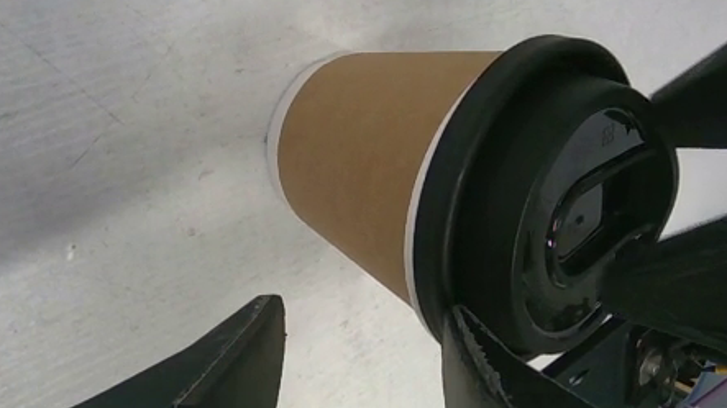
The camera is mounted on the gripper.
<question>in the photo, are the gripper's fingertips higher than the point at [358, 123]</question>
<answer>No.</answer>
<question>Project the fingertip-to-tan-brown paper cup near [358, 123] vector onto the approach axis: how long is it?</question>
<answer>~5.4 cm.</answer>
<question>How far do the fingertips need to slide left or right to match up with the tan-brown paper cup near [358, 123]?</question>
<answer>0.2 cm to the left.</answer>
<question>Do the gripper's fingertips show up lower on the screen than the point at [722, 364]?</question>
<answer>No.</answer>
